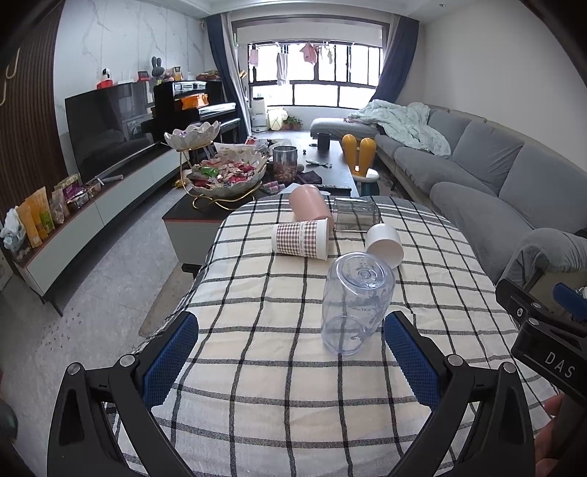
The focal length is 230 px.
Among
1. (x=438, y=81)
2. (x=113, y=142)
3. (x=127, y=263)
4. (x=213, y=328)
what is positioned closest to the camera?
(x=213, y=328)

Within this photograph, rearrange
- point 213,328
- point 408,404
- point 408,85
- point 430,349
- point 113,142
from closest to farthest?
point 430,349, point 408,404, point 213,328, point 113,142, point 408,85

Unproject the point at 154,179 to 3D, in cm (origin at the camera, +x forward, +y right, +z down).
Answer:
(162.8, -119.1, -59.9)

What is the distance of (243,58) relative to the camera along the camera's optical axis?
3034 millimetres

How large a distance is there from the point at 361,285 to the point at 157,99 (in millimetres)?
2648

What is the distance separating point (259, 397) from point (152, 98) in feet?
8.663

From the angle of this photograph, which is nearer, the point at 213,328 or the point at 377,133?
the point at 213,328

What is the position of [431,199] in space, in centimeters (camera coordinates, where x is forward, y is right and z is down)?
(108.0, 79.3, -27.9)

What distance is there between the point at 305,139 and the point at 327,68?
344.9cm

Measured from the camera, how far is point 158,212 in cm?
157.9

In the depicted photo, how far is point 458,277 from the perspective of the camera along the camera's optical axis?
0.352 metres

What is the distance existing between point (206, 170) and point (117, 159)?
1.452m

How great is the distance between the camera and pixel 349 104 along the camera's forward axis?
3965mm

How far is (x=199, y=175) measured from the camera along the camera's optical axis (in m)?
0.694

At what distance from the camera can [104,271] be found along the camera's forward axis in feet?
3.434

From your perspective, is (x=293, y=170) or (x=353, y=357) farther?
(x=293, y=170)

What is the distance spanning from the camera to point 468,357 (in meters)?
0.226

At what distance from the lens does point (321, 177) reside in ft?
3.124

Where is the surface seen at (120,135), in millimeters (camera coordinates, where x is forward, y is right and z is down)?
(1371, -1509, -1007)

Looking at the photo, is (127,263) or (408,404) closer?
(408,404)

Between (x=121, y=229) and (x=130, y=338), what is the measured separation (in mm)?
1076

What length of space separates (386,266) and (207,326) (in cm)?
24.5

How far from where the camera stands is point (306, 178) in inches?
35.31
